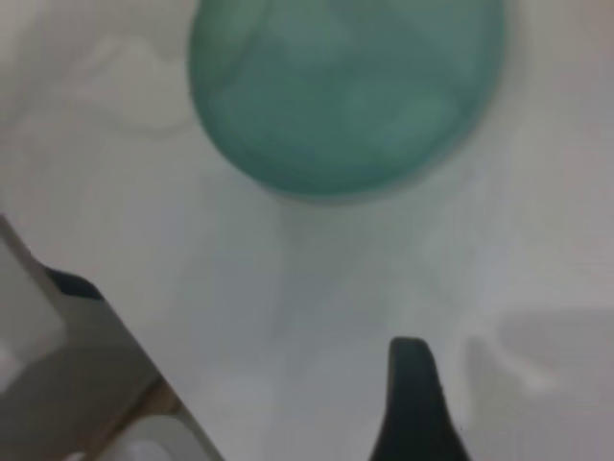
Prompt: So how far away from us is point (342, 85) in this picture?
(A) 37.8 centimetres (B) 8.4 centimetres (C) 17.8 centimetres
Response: A

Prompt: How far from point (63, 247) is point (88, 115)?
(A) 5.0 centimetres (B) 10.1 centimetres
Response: B

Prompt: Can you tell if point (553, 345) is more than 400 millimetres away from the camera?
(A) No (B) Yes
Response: A

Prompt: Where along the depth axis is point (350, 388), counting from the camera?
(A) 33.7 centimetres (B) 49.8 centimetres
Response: A

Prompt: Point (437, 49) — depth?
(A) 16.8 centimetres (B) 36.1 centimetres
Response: B

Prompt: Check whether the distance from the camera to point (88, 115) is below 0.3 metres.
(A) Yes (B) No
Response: B

